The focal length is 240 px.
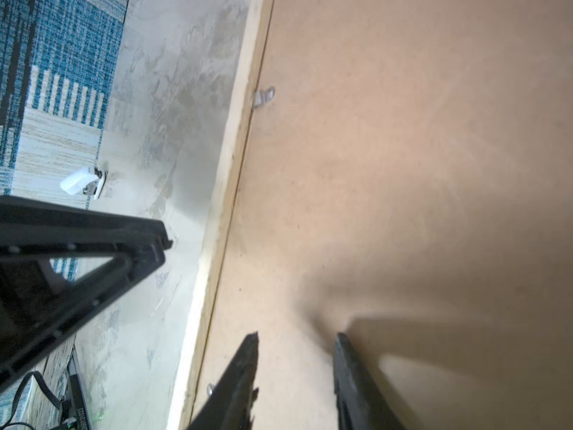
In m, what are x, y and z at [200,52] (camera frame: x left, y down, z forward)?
(0.082, -0.145, 0.232)

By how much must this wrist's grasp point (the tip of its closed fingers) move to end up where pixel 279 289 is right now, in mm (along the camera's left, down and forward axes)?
(6, -13, 31)

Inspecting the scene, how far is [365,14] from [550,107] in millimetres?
82

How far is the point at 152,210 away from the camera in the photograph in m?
0.27

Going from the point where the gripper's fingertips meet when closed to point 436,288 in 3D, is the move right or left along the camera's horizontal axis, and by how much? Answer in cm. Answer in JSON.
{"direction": "right", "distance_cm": 4.8}

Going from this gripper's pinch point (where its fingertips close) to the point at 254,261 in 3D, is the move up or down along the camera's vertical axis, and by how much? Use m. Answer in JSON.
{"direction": "up", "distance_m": 0.024}

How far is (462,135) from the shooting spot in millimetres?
77

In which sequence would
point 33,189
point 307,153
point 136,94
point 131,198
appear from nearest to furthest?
point 307,153 < point 131,198 < point 136,94 < point 33,189

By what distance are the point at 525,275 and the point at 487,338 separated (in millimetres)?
20

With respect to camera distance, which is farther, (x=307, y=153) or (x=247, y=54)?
(x=247, y=54)

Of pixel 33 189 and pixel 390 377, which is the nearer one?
pixel 390 377

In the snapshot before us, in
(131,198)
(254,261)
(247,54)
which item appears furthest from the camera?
(131,198)

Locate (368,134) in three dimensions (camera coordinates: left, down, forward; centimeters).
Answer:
(-3.5, -3.2, 10.0)

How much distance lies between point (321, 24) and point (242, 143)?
3.09 inches

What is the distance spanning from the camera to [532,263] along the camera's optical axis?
0.06 m

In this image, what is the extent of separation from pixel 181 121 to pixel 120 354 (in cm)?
26.2

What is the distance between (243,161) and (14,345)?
0.13 metres

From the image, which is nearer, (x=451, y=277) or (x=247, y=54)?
(x=451, y=277)

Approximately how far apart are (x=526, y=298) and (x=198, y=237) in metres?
0.19

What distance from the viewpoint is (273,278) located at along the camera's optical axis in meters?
0.13

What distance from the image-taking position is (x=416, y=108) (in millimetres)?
88

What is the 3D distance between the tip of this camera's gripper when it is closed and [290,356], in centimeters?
2.7

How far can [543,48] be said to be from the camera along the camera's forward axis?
0.07 m

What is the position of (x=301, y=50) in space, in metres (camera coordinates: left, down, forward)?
(-0.009, -0.086, 0.134)

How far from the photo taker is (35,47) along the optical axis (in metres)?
0.44

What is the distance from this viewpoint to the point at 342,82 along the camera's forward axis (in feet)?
0.37

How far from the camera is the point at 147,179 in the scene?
0.29 metres
